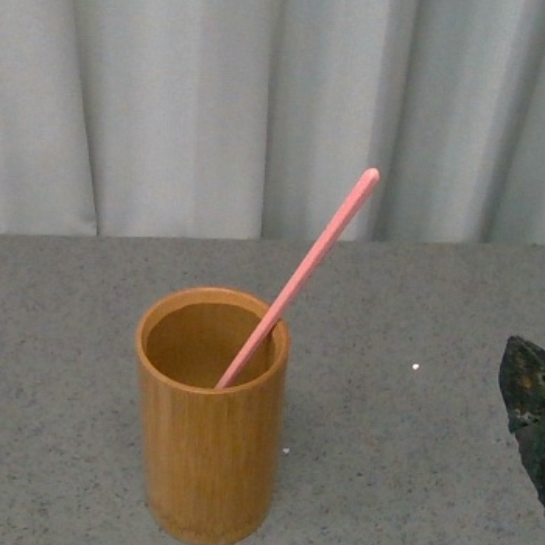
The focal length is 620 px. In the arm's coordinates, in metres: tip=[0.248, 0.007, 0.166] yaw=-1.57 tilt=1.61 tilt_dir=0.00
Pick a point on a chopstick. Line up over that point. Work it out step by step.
Chopstick: at (301, 276)
Going straight down, the gripper lands: below the picture
Gap right in the picture ≈ 0.049 m
Gap up in the picture ≈ 0.191 m
Picture right, in the arm's axes = (cos(yaw), sin(yaw)) = (cos(-1.57), sin(-1.57)) = (0.001, -1.000)
Picture up, in the arm's axes = (-sin(yaw), cos(yaw)) = (1.000, 0.001)
Move = gap right × picture right + gap up × picture up = 0.049 × (0.001, -1.000) + 0.191 × (1.000, 0.001) = (0.191, -0.049) m
Target = tip + move = (0.248, 0.007) + (0.191, -0.049) = (0.439, -0.042) m
Length of the move = √(0.191² + (-0.049)²) = 0.197 m
Lined up before moving (within 0.02 m)? 0.197 ≥ 0.02, so no
